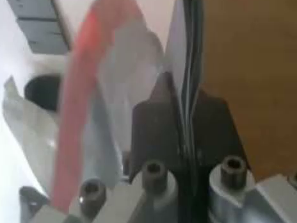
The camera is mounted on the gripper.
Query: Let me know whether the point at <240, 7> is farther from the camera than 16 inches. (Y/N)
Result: N.
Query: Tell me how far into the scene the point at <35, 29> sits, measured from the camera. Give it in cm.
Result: 61.1
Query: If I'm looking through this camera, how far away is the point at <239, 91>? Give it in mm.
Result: 172
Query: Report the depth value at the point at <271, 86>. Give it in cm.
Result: 17.2
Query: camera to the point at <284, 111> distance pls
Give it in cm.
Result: 16.7
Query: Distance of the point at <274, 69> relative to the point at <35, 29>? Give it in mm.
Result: 538
